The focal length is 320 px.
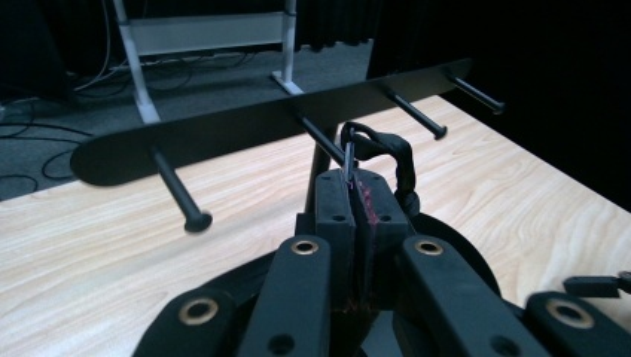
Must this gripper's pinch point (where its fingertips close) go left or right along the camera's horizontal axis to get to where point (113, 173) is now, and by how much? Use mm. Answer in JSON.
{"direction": "left", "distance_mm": 83}

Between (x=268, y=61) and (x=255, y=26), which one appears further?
(x=268, y=61)

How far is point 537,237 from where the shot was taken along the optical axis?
36.8 centimetres

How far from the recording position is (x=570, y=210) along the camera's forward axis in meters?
0.408

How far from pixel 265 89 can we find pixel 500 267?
1.550 metres

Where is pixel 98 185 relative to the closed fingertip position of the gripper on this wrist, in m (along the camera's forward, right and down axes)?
(0.002, -0.088, -0.005)

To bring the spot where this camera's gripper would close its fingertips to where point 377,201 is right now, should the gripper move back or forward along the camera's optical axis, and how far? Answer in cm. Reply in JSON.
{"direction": "back", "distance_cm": 2.5}

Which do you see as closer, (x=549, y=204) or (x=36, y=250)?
(x=36, y=250)

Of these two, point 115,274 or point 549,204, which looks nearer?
point 115,274

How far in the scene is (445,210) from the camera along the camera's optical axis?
1.249 feet

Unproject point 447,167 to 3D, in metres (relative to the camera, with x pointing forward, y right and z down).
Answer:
(0.441, 0.179, -0.016)

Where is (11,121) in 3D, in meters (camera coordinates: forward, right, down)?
(1.311, -1.245, -0.236)

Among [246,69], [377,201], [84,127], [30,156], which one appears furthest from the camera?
[246,69]

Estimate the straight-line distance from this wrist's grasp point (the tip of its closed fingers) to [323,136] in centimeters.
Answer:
3.6

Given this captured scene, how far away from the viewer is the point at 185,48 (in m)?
1.442

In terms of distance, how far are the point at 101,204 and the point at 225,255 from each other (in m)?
0.142

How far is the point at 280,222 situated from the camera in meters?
0.339

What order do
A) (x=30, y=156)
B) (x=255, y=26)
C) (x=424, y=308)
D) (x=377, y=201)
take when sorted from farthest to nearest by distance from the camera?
(x=255, y=26), (x=30, y=156), (x=377, y=201), (x=424, y=308)

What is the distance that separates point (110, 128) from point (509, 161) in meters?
1.456

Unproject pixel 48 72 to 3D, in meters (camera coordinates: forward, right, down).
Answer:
(1.173, -0.980, -0.391)

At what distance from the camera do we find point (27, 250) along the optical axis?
0.282 metres

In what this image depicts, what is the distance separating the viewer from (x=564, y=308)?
0.185 feet

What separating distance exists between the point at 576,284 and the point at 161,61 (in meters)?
1.950

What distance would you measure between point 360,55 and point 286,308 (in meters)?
2.316

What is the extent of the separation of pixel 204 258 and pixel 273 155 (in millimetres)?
162

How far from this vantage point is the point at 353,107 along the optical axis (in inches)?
6.95

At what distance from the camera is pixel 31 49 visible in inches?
44.87
